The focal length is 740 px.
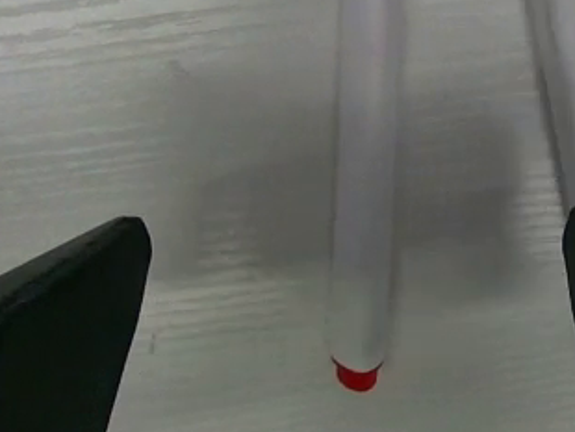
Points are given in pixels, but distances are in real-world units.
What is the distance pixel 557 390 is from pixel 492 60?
0.281ft

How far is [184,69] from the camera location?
0.166m

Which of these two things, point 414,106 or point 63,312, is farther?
point 414,106

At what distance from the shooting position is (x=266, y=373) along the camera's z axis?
0.186 m

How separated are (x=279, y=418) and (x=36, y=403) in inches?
3.50

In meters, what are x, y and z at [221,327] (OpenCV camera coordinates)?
(-0.015, 0.026, 0.183)

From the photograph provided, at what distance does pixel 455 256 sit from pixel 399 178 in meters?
0.024

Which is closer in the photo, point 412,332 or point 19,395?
point 19,395

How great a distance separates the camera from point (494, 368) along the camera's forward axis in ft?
0.600

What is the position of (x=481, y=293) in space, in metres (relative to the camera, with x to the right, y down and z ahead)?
(0.047, 0.019, 0.177)

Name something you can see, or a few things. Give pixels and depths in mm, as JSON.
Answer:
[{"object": "uncapped red-tipped pen", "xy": [368, 151], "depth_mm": 168}]

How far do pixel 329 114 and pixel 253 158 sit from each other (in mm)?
20

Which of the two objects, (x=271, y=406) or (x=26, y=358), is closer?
(x=26, y=358)

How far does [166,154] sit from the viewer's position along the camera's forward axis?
6.76 inches

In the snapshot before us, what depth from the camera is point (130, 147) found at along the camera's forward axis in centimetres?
17.2

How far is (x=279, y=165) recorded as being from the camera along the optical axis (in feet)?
0.561

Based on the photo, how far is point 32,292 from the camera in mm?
109

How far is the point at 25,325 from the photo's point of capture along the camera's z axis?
0.107 metres
